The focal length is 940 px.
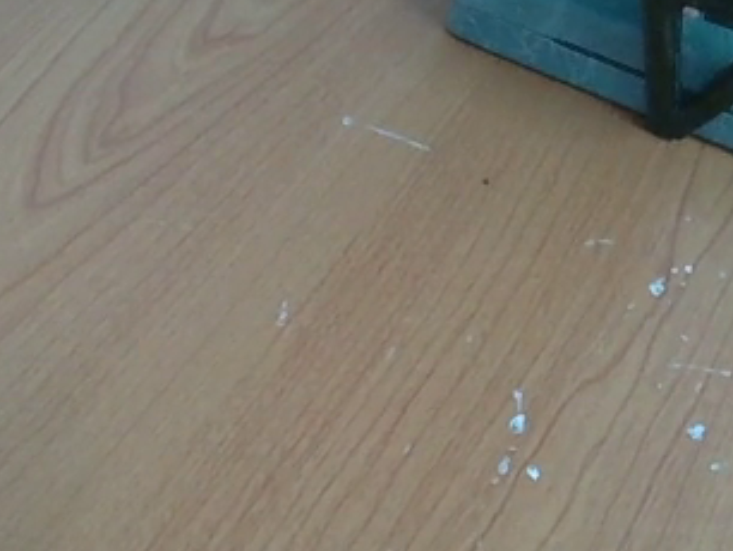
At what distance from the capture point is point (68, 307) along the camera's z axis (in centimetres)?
27.8

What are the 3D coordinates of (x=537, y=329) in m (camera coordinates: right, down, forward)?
(0.055, 0.018, 0.313)

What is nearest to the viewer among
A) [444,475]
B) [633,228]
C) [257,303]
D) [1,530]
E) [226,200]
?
[1,530]

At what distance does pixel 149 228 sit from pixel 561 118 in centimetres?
16.9

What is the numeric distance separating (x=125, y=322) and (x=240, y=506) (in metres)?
0.068

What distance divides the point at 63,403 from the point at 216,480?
49 millimetres

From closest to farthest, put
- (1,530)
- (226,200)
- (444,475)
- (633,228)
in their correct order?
(1,530) → (444,475) → (226,200) → (633,228)

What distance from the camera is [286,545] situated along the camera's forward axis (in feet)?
0.815

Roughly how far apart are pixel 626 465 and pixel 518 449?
1.35 inches

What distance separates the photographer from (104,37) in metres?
0.350

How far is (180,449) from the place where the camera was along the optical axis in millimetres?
258

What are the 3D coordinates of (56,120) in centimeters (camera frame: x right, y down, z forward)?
(-10.7, -5.3, 32.1)

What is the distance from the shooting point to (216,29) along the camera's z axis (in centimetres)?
36.6

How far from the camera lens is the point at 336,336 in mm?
293

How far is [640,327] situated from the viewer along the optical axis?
12.72 inches

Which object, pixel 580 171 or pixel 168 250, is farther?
pixel 580 171

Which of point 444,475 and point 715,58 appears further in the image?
point 715,58

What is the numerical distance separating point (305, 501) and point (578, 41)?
0.693 ft

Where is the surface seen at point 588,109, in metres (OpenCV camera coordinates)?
(0.086, -0.064, 0.384)

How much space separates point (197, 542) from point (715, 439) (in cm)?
16.7

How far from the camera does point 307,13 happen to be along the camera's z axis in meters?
0.383

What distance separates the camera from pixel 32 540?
23.3cm

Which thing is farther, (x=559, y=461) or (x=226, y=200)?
(x=226, y=200)
